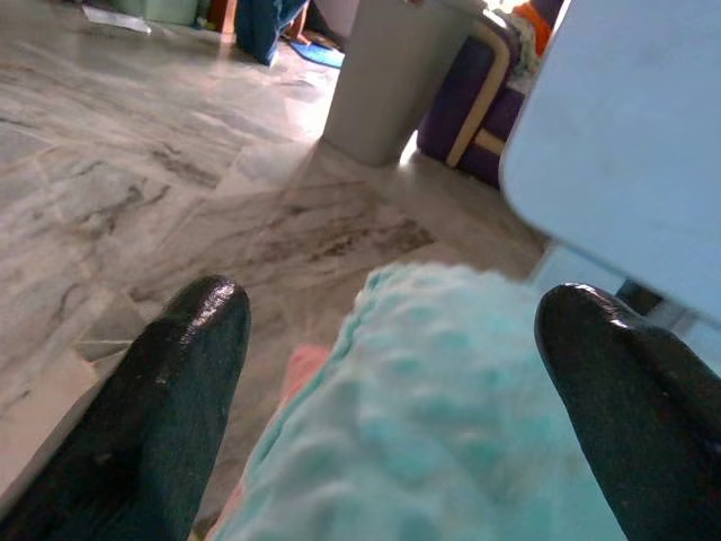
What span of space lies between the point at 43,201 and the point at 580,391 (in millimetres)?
972

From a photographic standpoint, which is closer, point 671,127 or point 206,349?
point 206,349

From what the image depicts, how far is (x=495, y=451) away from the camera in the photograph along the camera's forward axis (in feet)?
0.401

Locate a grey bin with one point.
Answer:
(394, 79)

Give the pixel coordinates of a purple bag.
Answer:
(461,125)

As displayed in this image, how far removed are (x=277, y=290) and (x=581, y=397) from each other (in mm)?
799

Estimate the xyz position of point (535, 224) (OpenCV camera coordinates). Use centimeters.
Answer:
(10.5, -3.0, 27.9)

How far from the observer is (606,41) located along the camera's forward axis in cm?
23.9

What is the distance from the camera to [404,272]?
8.78 inches

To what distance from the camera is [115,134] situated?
105.1 cm

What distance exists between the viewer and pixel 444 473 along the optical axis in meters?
0.118

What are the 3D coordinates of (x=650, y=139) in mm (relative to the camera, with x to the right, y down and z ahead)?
(158, -74, 248)

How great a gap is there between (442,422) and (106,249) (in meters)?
0.808

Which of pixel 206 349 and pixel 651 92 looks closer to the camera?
pixel 206 349

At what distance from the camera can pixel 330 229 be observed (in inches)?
42.58

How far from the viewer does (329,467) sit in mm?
128

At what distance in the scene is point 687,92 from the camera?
0.780 feet

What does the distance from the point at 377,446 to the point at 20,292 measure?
2.418 feet

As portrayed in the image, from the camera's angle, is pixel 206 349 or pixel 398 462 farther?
pixel 398 462
